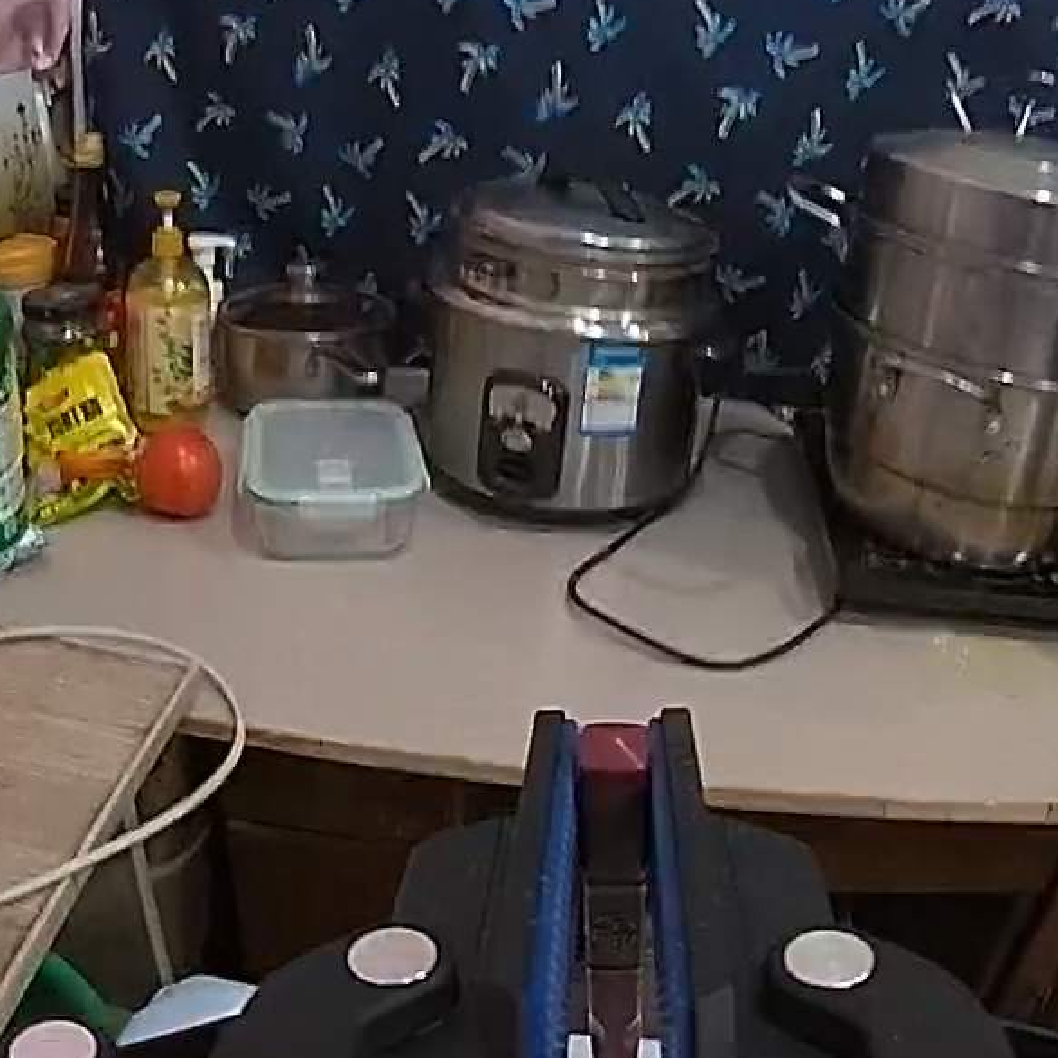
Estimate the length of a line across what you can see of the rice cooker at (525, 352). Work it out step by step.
Physical size ~ 23.1 cm
Endpoints: (428, 340), (699, 374)
Size in pixels = sqrt((699 - 428)**2 + (374 - 340)**2) = 273 px
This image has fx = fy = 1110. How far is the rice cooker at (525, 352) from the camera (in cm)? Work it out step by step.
Depth = focal length * physical size / size in pixels = 1110 * 23.1 / 273 = 93.9 cm
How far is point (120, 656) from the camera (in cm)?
66.1
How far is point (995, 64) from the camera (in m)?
1.045
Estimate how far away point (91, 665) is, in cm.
65.0
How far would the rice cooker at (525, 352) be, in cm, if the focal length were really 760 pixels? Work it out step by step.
Depth = focal length * physical size / size in pixels = 760 * 23.1 / 273 = 64.3 cm
